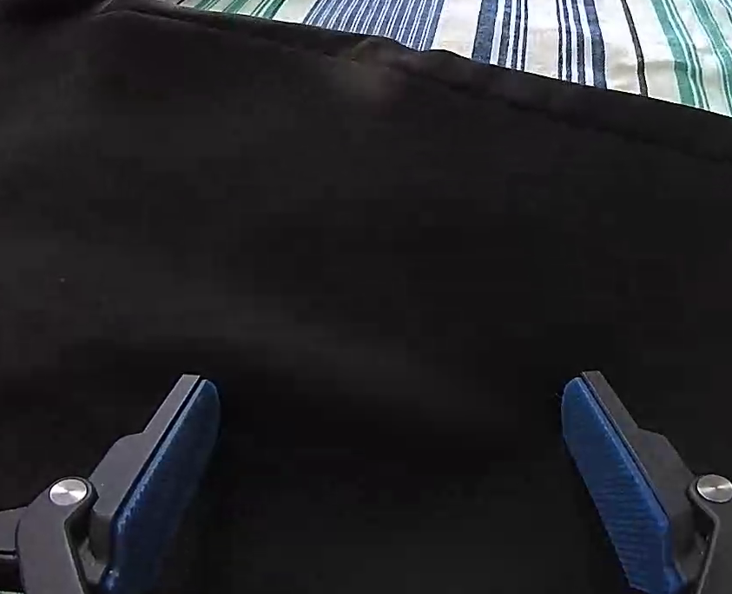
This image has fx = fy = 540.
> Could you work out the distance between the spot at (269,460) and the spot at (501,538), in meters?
approximately 0.049m
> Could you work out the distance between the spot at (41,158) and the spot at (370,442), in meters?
approximately 0.153m
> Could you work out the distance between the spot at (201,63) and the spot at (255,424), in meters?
approximately 0.128m
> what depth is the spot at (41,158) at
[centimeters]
approximately 16.2cm
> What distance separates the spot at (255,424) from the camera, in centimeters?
approximately 10.9cm
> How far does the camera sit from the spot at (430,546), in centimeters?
approximately 9.3cm
